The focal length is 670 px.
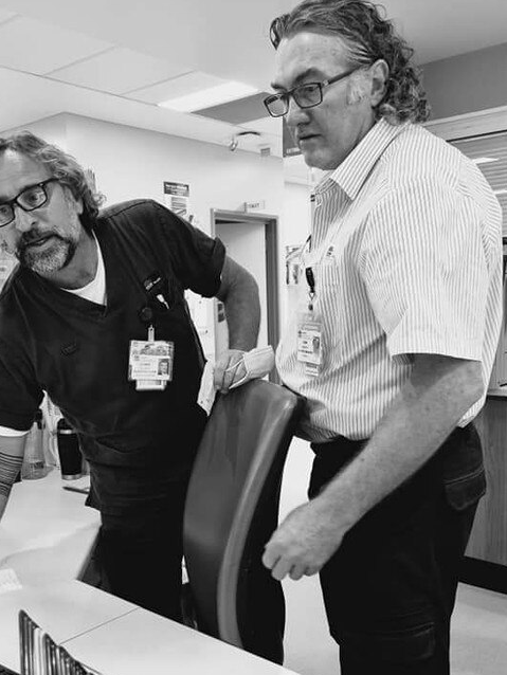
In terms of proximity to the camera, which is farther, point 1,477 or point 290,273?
point 290,273

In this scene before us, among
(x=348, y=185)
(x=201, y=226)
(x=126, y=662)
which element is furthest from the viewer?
(x=201, y=226)

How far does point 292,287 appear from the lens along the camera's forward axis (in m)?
7.37

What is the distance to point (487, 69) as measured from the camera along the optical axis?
3.61 m

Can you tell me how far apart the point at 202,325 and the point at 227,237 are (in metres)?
1.48

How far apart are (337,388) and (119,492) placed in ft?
2.29

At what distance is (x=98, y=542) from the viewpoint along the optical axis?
1802 mm

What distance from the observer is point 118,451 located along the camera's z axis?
165 cm

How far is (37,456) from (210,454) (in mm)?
1185

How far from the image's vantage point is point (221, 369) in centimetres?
141

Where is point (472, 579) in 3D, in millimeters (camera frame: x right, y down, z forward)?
(1050, 1160, 3185)

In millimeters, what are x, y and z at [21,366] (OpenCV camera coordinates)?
(-570, 72, 1634)

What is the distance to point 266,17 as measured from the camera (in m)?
3.19

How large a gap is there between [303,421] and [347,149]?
0.56 meters

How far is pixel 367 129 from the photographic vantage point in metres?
1.37

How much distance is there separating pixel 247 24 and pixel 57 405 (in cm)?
234

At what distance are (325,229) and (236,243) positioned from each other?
6001 millimetres

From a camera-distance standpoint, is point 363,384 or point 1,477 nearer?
point 363,384

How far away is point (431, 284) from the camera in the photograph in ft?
3.52

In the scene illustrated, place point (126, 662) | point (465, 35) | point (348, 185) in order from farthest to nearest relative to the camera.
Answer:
point (465, 35), point (348, 185), point (126, 662)

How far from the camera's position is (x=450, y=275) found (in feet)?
3.57

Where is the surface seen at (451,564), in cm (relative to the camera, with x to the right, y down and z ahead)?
(40, 45, 133)

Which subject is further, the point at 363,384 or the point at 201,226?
the point at 201,226
